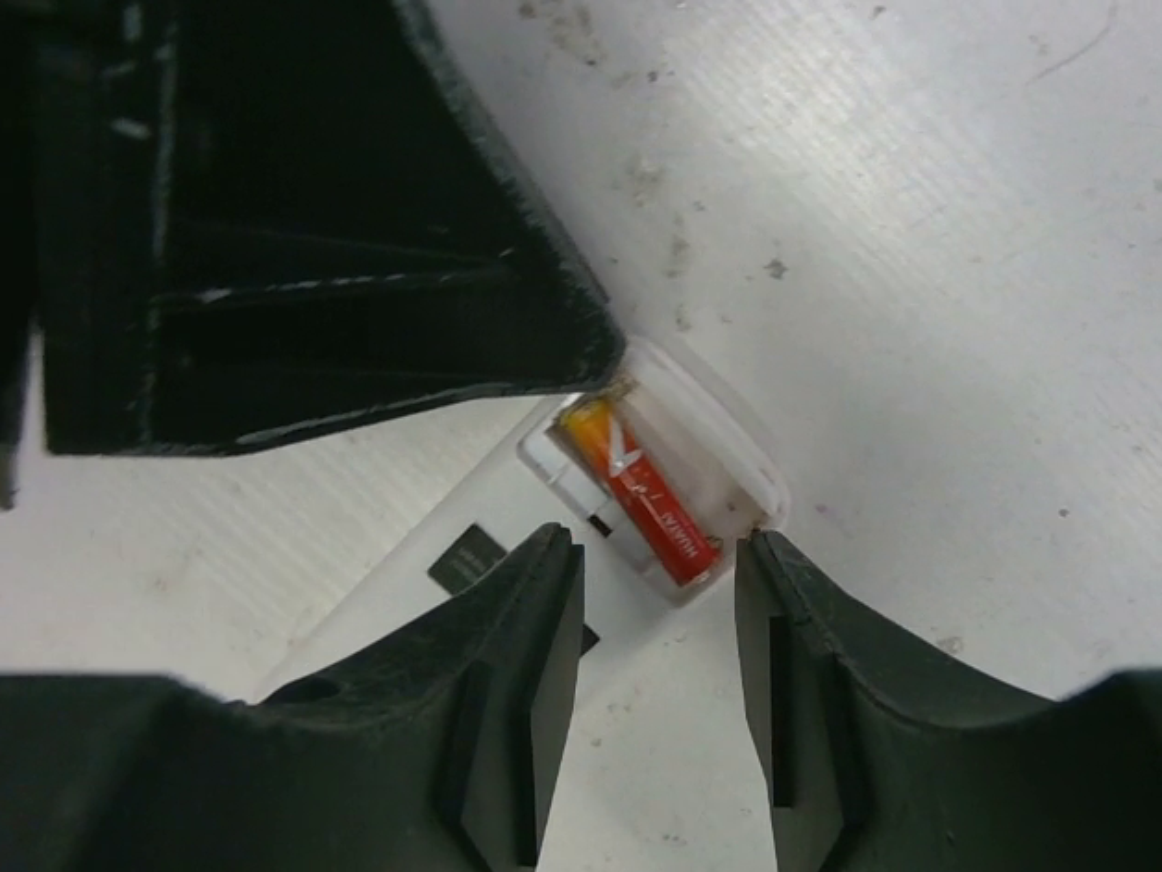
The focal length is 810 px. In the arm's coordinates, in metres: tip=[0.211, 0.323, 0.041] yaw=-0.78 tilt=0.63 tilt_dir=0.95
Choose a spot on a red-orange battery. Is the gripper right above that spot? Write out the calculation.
Red-orange battery: at (605, 443)
Going straight down, the gripper lands at: (666, 513)
Error right in the image ≈ -0.013 m
Error up in the image ≈ 0.014 m
Image right, in the arm's axes = (cos(yaw), sin(yaw)) = (cos(-0.78), sin(-0.78)) = (0.711, -0.703)
Image up, in the arm's axes = (-sin(yaw), cos(yaw)) = (0.703, 0.711)
Move = error right * image right + error up * image up = -0.013 * (0.711, -0.703) + 0.014 * (0.703, 0.711) = (0.001, 0.019) m
Target = tip + move = (0.211, 0.323) + (0.001, 0.019) = (0.212, 0.342) m
Length of the move = sqrt(0.001^2 + 0.019^2) = 0.019 m
Lined up (within 0.02 m)? 0.019 < 0.02, so yes
